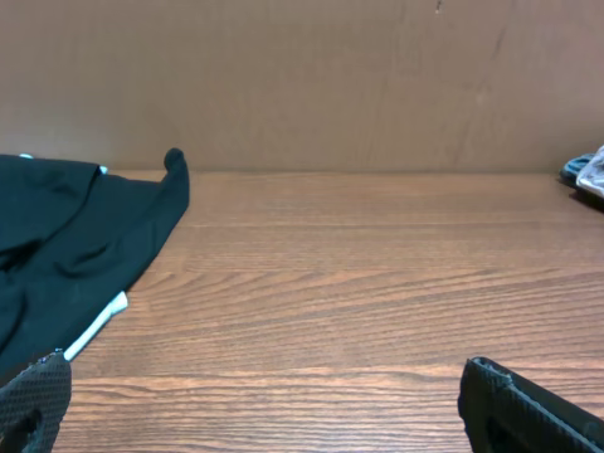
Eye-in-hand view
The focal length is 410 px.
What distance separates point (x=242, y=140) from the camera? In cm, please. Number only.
59.3

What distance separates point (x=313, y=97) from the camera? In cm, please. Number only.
56.9

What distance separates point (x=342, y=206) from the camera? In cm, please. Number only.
54.5

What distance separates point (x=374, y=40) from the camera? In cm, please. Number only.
53.6

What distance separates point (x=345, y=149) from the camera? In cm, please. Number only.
62.5

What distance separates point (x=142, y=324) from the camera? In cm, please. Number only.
32.9

